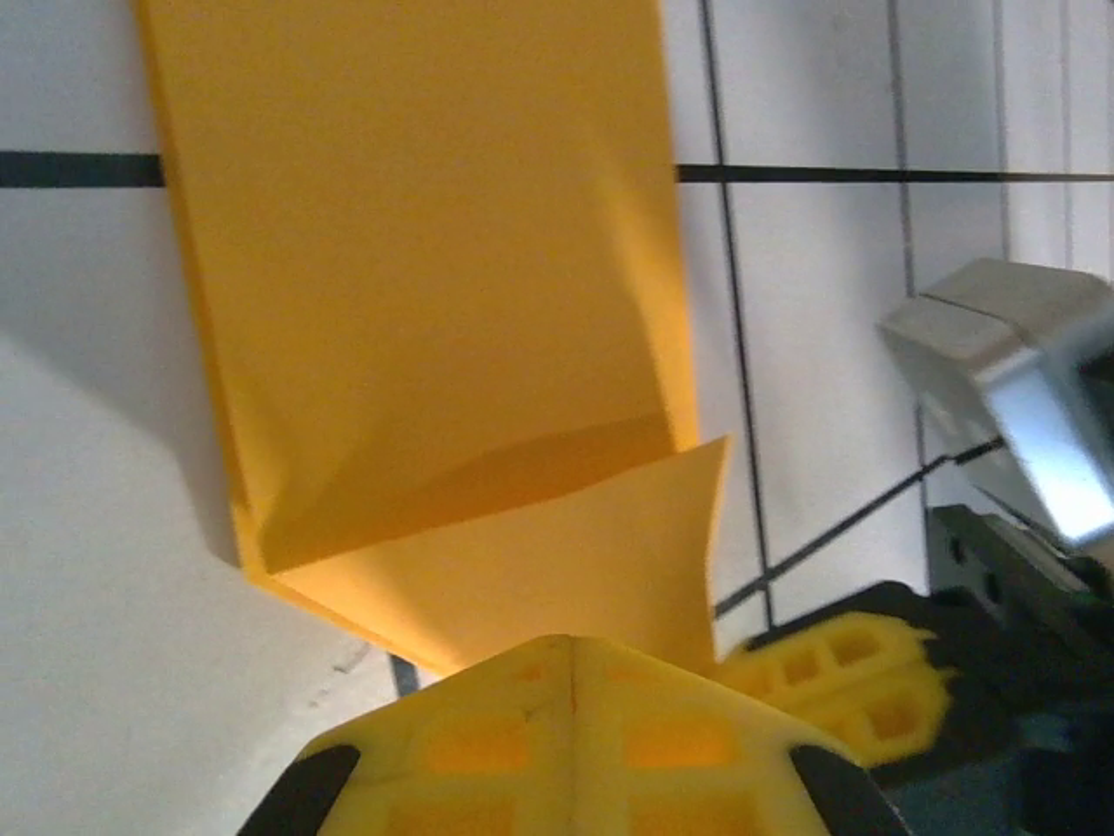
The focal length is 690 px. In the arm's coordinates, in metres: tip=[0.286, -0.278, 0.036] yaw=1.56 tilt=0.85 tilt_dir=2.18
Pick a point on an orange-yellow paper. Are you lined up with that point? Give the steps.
Orange-yellow paper: at (423, 187)
Going straight down, the gripper lands at: (453, 628)
Error right in the image ≈ -0.006 m
Error up in the image ≈ 0.072 m
Image right, in the arm's axes = (cos(yaw), sin(yaw)) = (cos(1.56), sin(1.56)) = (0.011, 1.000)
Image up, in the arm's axes = (-sin(yaw), cos(yaw)) = (-1.000, 0.011)
Move = error right × image right + error up × image up = -0.006 × (0.011, 1.000) + 0.072 × (-1.000, 0.011) = (-0.072, -0.005) m
Target = tip + move = (0.286, -0.278) + (-0.072, -0.005) = (0.214, -0.283) m
Length of the move = √((-0.072)² + (-0.005)²) = 0.072 m
Lined up (within 0.02 m)? 0.072 ≥ 0.02, so no
